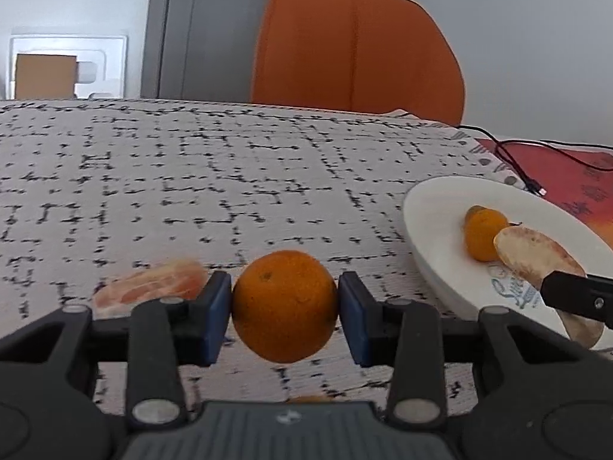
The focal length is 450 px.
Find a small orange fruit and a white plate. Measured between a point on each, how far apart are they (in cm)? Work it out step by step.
Small orange fruit: pixel (286, 295), depth ~ 12.7 cm
White plate: pixel (472, 279), depth ~ 29.6 cm
Difference in the image plane ~ 14.0 cm
Depth difference = 29.6 - 12.7 = 16.9 cm
Total distance = sqrt(difference in the image plane**2 + depth difference**2) = sqrt(14.0**2 + 16.9**2) = 21.9 cm
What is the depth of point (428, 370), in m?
0.071
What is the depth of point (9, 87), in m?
1.408
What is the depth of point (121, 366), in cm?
19.1
